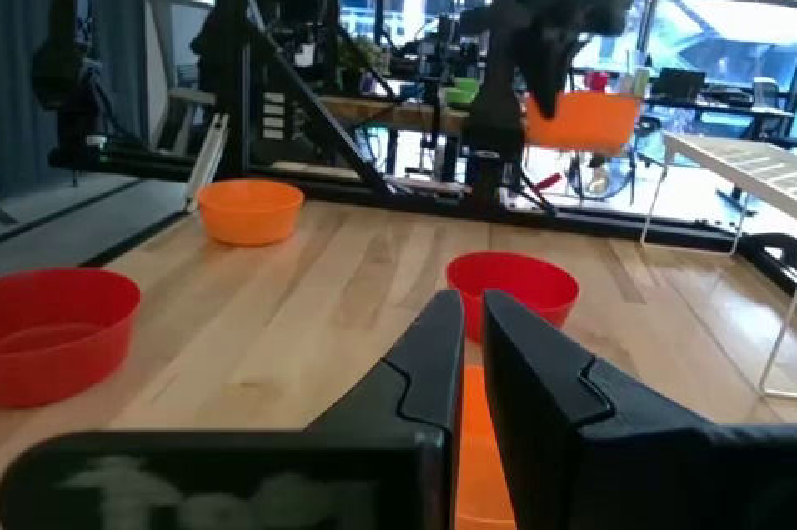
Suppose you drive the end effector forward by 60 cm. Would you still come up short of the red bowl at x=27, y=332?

no

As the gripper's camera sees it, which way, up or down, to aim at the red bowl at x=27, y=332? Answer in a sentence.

Going by the hand-eye camera, the hand must shift toward the red bowl at x=27, y=332 down.

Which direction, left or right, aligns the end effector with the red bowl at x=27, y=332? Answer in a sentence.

From the hand's current position, the red bowl at x=27, y=332 is to the left.

